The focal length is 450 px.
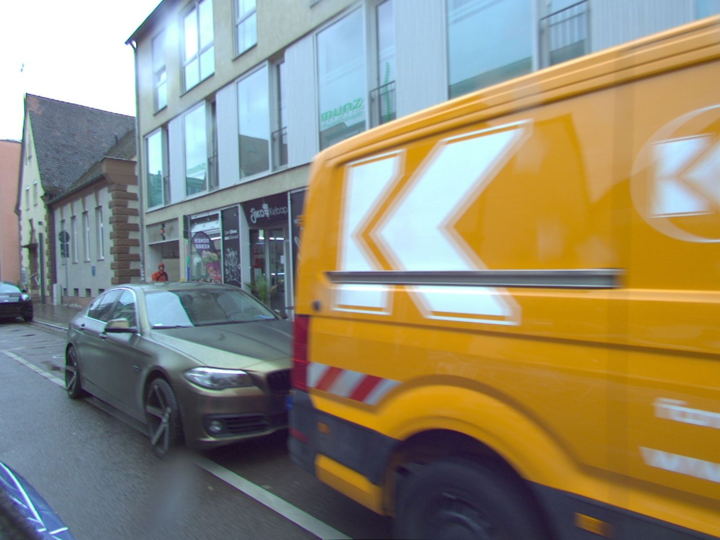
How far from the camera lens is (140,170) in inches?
763

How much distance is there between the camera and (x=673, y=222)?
1.37 metres

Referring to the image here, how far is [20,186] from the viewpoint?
119 feet

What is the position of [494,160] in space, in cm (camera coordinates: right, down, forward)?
(52, -41, 171)

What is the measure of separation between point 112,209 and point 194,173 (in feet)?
24.8

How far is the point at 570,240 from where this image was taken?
1513 mm

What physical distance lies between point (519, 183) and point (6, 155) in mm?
44587

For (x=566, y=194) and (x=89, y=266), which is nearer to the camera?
(x=566, y=194)

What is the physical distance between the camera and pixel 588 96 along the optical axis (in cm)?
156

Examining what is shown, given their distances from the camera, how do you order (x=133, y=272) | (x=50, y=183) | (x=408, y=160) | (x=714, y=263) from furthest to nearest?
1. (x=50, y=183)
2. (x=133, y=272)
3. (x=408, y=160)
4. (x=714, y=263)

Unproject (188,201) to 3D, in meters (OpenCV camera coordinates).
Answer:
(-5.07, -1.99, 13.62)

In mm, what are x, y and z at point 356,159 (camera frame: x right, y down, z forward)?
(-11, -590, 2457)

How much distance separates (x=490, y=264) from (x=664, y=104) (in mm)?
791

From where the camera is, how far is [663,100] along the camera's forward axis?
143 cm

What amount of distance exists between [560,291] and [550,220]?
263mm

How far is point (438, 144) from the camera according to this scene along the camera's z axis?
6.31 ft

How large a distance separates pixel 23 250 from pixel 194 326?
105ft

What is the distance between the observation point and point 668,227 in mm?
1372

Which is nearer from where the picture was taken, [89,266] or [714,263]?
[714,263]

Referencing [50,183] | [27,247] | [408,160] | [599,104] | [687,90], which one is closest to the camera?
[687,90]

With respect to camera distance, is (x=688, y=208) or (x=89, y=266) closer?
(x=688, y=208)

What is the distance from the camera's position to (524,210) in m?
1.75

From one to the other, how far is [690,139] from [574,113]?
0.37 m
